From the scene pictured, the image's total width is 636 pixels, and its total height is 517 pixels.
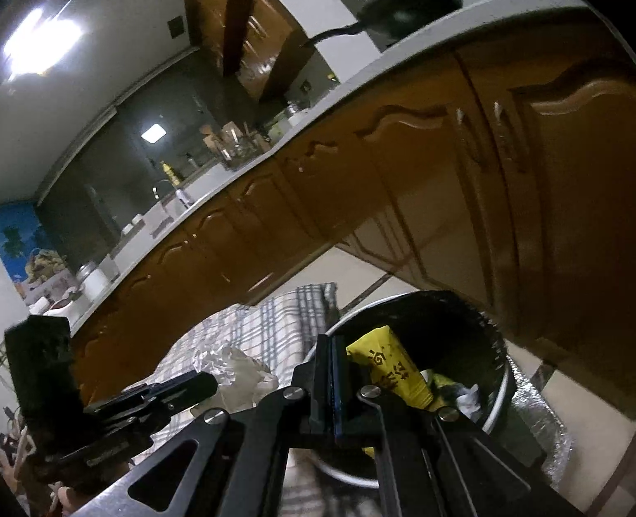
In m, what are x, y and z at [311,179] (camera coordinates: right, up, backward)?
(-0.034, 0.384, -1.199)

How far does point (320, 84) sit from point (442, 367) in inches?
70.74

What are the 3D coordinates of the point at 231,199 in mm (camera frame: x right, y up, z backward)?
(-534, 367, -1483)

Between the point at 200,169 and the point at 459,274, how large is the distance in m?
1.958

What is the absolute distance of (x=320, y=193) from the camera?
1.231 metres

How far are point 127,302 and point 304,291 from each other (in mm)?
1580

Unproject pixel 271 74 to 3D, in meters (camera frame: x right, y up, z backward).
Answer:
(-0.315, 1.225, -1.346)

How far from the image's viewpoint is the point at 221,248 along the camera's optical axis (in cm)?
152.7

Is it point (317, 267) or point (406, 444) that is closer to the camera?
point (406, 444)

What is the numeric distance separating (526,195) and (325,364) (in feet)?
1.351

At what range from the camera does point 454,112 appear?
12.71 inches

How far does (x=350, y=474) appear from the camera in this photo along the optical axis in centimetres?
13.9

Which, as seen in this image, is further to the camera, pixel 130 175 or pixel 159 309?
pixel 130 175

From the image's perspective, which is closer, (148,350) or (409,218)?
(409,218)

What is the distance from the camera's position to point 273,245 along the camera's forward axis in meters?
1.635

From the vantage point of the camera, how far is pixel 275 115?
2.007 meters

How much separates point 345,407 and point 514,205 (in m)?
0.440

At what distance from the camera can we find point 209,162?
1824 mm

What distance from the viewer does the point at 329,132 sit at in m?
0.737

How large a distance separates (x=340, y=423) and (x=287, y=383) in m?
0.225

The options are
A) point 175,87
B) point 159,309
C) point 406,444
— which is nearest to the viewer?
point 406,444

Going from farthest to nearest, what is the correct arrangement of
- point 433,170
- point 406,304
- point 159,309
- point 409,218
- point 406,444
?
point 159,309, point 409,218, point 433,170, point 406,304, point 406,444

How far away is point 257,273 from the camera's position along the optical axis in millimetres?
1645
